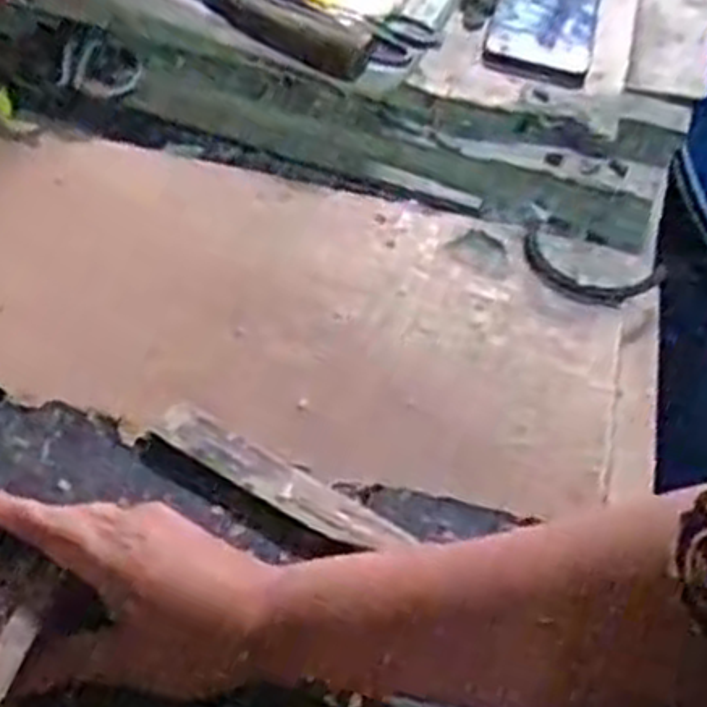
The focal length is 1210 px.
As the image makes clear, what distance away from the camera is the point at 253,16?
818mm

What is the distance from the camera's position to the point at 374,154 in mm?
815

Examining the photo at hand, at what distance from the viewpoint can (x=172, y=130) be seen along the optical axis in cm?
83.0

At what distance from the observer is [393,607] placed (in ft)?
1.536

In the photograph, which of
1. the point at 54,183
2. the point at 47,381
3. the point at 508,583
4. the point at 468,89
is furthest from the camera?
the point at 468,89

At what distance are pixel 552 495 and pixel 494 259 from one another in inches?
6.63

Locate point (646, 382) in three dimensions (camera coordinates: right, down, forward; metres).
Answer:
(0.171, 0.017, 0.705)

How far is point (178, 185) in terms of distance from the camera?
0.739 metres

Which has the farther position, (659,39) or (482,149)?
(659,39)

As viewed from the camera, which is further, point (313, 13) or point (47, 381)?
point (313, 13)

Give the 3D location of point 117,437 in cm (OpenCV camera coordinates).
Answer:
(-11.7, 4.2, 59.9)

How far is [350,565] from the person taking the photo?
1.604 feet

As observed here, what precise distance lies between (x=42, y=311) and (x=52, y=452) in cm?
10.3

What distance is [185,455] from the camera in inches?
23.29

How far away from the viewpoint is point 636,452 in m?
0.666

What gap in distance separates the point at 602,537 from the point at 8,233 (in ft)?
1.354

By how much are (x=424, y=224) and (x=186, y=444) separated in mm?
234

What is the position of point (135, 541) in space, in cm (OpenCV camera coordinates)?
(-8.9, 7.7, 49.6)

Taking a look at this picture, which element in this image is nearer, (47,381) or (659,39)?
(47,381)

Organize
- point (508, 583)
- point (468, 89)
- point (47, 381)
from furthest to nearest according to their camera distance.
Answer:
point (468, 89), point (47, 381), point (508, 583)

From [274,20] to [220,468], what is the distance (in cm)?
35.6

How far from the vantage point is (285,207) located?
746 mm
